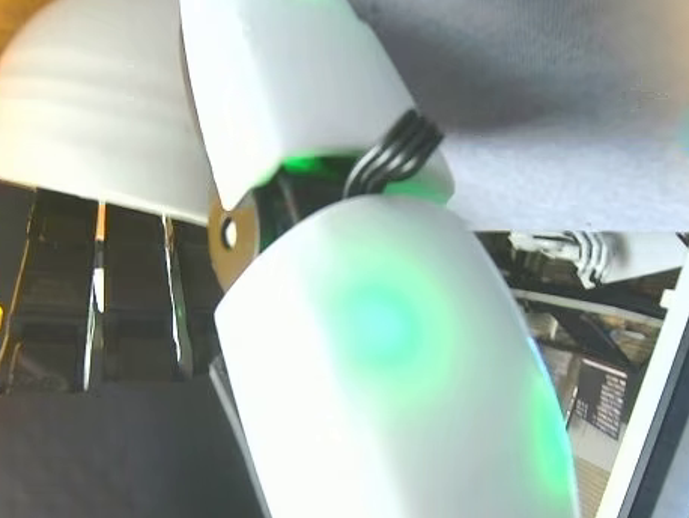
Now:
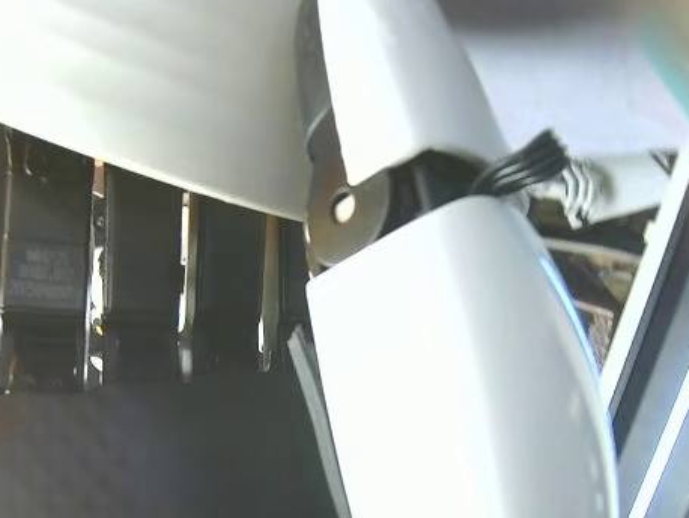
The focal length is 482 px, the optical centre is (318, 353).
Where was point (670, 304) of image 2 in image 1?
out of view
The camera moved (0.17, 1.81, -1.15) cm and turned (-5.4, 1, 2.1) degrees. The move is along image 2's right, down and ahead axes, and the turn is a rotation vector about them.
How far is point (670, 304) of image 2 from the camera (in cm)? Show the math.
Match in image 1: out of view, so can't triangulate
Depth by eye: about 43.6 cm
